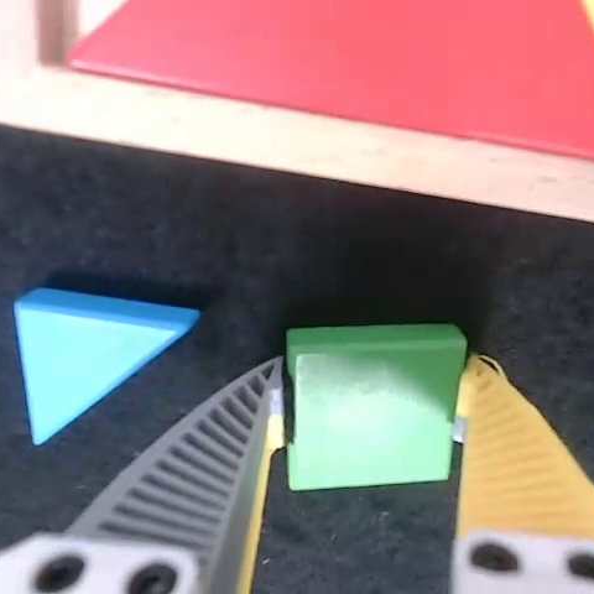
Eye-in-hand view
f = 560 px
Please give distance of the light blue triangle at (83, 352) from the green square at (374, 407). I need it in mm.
Somewhere around 58 mm.
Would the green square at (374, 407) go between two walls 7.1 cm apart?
Yes.
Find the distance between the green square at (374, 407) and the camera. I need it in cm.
Roughly 11.5 cm.
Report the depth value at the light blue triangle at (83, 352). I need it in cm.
10.9 cm from the camera.
